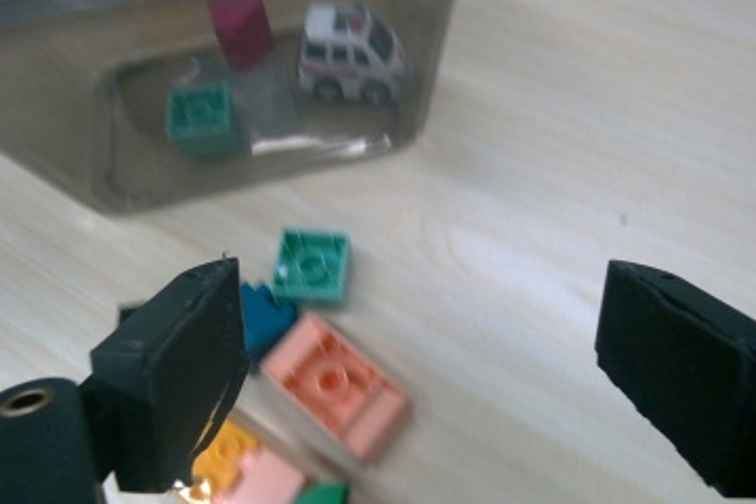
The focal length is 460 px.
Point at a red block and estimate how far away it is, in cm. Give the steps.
Pixel: (244, 36)
Edge pixels: (216, 37), (267, 25)
Span in pixels = sqrt((267 - 216)^2 + (37 - 25)^2) = 52 px
Real span: about 1.8 cm
Depth = focal length * real span / span in pixels = 460 * 1.8 / 52 = 15.9 cm
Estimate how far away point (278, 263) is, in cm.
20.8
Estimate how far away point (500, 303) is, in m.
0.221
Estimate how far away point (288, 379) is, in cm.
18.7
